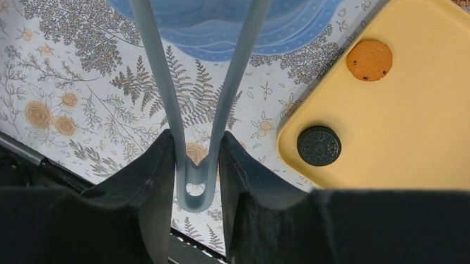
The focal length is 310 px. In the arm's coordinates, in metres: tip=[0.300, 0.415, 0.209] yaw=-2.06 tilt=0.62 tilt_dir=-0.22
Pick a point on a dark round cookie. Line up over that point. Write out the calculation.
Dark round cookie: at (318, 143)
Where the gripper would land: (233, 65)
Offset right in the picture ≈ 0.096 m
Offset up in the picture ≈ -0.082 m
Picture right, in the arm's axes = (cos(yaw), sin(yaw)) = (cos(-2.06), sin(-2.06)) = (-0.470, -0.883)
Picture up, in the arm's axes = (-sin(yaw), cos(yaw)) = (0.883, -0.470)
Move = offset right × picture right + offset up × picture up = 0.096 × (-0.470, -0.883) + (-0.082) × (0.883, -0.470) = (-0.118, -0.046) m
Goal = tip + move = (0.300, 0.415) + (-0.118, -0.046) = (0.182, 0.369) m
Length of the move = √((-0.118)² + (-0.046)²) = 0.127 m
Lined up before the move (within 0.02 m)? 0.127 ≥ 0.02, so no
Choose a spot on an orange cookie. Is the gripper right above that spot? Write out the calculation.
Orange cookie: at (369, 55)
Where the gripper would land: (233, 65)
Offset right in the picture ≈ 0.136 m
Offset up in the picture ≈ 0.015 m
Picture right, in the arm's axes = (cos(yaw), sin(yaw)) = (cos(-2.06), sin(-2.06)) = (-0.470, -0.883)
Picture up, in the arm's axes = (-sin(yaw), cos(yaw)) = (0.883, -0.470)
Move = offset right × picture right + offset up × picture up = 0.136 × (-0.470, -0.883) + 0.015 × (0.883, -0.470) = (-0.051, -0.127) m
Goal = tip + move = (0.300, 0.415) + (-0.051, -0.127) = (0.249, 0.288) m
Length of the move = √((-0.051)² + (-0.127)²) = 0.137 m
Lined up (within 0.02 m)? 0.137 ≥ 0.02, so no
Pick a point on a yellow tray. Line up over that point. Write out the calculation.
Yellow tray: at (411, 121)
Where the gripper would land: (233, 65)
Offset right in the picture ≈ 0.189 m
Offset up in the picture ≈ -0.055 m
Picture right, in the arm's axes = (cos(yaw), sin(yaw)) = (cos(-2.06), sin(-2.06)) = (-0.470, -0.883)
Picture up, in the arm's axes = (-sin(yaw), cos(yaw)) = (0.883, -0.470)
Move = offset right × picture right + offset up × picture up = 0.189 × (-0.470, -0.883) + (-0.055) × (0.883, -0.470) = (-0.137, -0.141) m
Goal = tip + move = (0.300, 0.415) + (-0.137, -0.141) = (0.163, 0.274) m
Length of the move = √((-0.137)² + (-0.141)²) = 0.197 m
Lined up before the move (within 0.02 m)? 0.197 ≥ 0.02, so no
